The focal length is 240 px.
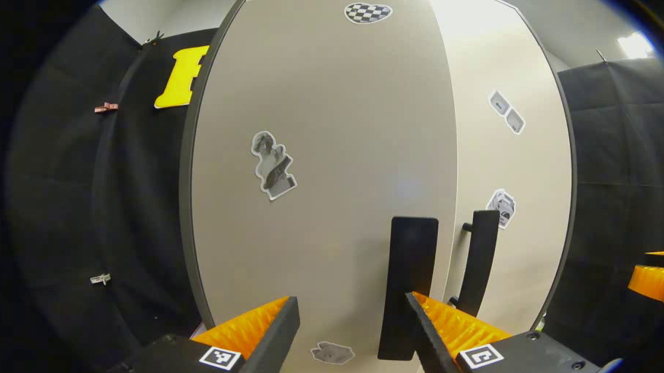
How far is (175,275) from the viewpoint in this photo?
64.1 centimetres

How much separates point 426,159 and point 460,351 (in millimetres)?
150

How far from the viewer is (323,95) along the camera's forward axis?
0.619 ft

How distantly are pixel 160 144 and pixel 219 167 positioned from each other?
66.0 centimetres

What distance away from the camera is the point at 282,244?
19.4cm

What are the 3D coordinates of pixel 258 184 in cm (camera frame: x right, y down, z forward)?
(-6.5, -0.2, 19.9)

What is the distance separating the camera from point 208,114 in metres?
0.21

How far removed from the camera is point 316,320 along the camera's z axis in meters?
0.19

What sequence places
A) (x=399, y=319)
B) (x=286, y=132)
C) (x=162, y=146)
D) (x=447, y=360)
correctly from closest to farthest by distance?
(x=447, y=360), (x=399, y=319), (x=286, y=132), (x=162, y=146)

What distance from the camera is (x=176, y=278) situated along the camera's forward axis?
0.64 metres

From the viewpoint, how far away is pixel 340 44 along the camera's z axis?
0.19 metres

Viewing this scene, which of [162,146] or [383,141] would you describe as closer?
[383,141]

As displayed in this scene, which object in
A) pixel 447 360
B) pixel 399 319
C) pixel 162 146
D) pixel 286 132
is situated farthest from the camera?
pixel 162 146

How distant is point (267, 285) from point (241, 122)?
0.581 ft

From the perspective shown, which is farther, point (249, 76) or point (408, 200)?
point (249, 76)

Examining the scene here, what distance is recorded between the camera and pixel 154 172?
0.63 metres

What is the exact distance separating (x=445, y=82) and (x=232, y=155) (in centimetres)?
20.6

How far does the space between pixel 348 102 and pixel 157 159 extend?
75.8 cm

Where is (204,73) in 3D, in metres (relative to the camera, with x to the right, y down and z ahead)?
(-0.154, -0.153, 0.216)

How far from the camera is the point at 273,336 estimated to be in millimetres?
90

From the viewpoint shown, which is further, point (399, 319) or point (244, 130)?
point (244, 130)

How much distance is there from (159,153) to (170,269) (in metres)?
0.46

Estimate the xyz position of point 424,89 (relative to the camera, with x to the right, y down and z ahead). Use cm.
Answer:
(7.6, -9.4, 17.0)
